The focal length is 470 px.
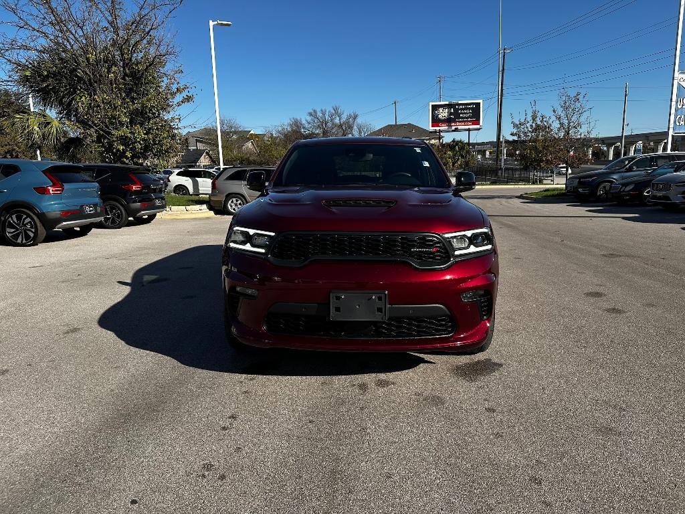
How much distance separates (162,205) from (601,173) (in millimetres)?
16468

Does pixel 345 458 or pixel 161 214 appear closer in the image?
pixel 345 458

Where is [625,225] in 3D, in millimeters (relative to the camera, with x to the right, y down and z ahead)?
(6892, -773, 11500)

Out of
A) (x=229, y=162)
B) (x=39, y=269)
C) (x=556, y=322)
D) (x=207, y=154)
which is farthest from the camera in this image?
(x=207, y=154)

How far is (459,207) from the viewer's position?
130 inches

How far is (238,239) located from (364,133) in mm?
78832

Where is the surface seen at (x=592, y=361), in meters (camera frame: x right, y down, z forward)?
(1.84, 0.77, 3.48)

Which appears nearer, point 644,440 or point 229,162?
point 644,440

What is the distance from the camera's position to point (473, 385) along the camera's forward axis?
3.14m

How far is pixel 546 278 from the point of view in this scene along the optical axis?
6.13m

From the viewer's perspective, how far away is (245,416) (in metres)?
2.78

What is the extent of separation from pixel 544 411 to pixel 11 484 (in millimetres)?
2805

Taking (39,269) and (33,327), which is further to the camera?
(39,269)

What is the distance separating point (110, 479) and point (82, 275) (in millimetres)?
5047

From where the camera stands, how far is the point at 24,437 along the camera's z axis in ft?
8.49

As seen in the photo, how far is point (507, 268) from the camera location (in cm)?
683

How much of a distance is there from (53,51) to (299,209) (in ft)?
59.0

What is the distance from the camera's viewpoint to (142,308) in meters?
4.93

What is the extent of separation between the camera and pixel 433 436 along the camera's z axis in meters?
2.56

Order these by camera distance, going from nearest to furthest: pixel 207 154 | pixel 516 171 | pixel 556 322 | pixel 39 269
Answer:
pixel 556 322
pixel 39 269
pixel 516 171
pixel 207 154

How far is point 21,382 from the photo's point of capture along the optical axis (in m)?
3.27

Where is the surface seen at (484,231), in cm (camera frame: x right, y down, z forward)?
(93, -17, 310)

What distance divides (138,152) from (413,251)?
16.4m
